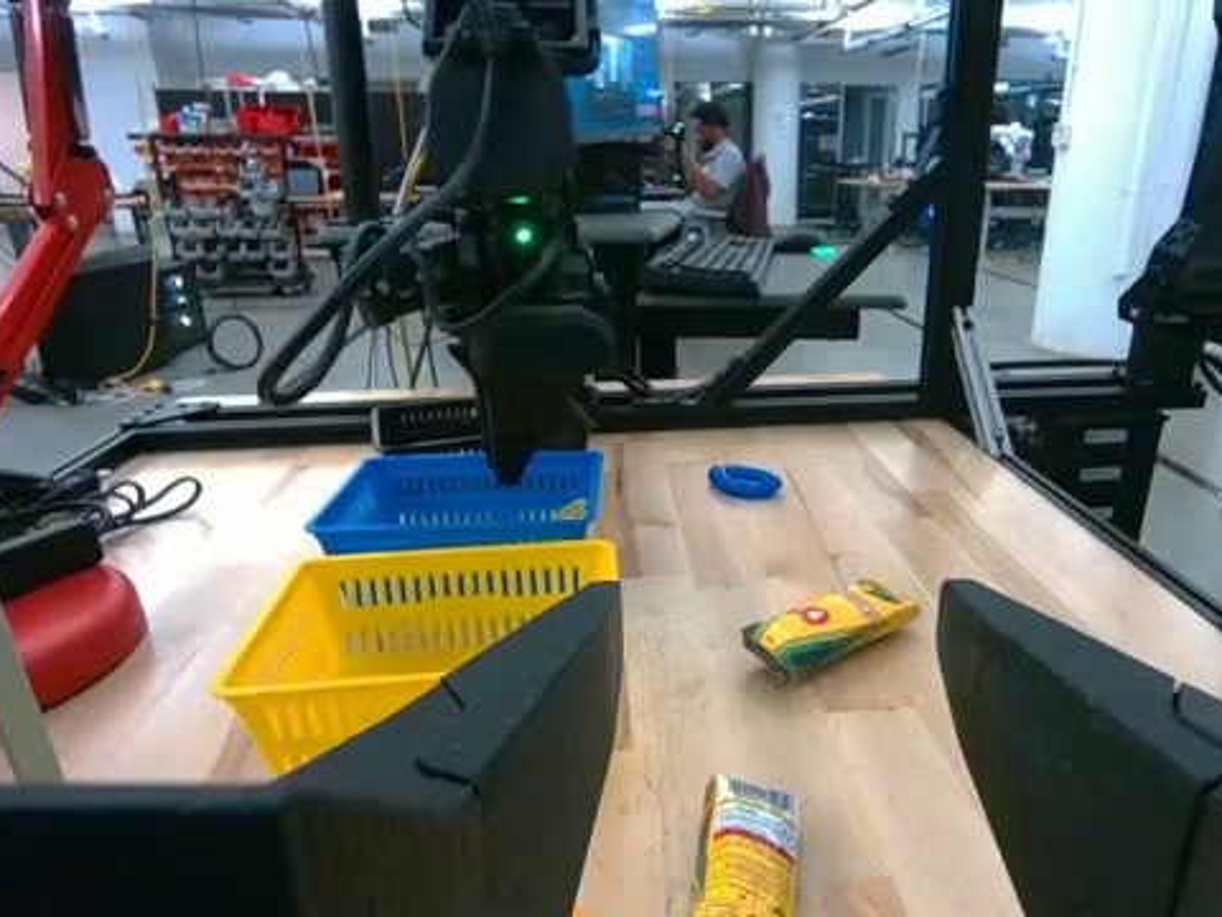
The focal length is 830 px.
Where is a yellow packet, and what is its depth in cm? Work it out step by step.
Location: (747, 839)
Endpoints: (700, 845), (794, 851)
Apparent size = √((794 - 700)² + (851 - 845)²) = 94 px
Actual size ≈ 3.2 cm
Depth = focal length × actual size / apparent size = 830 × 3.2 / 94 = 28.3 cm
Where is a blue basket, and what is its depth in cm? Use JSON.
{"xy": [418, 500], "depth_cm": 53.1}
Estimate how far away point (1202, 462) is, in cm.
298.1
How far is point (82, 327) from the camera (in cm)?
423.2
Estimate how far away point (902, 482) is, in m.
0.641
